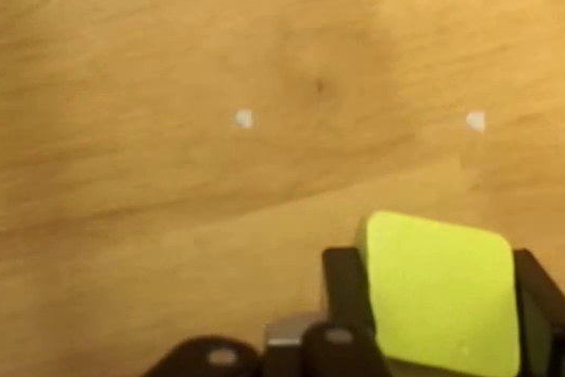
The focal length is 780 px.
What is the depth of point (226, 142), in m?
0.243
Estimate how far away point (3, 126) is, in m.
0.236
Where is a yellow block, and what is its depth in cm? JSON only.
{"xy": [439, 265], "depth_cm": 16.1}
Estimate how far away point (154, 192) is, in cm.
23.6
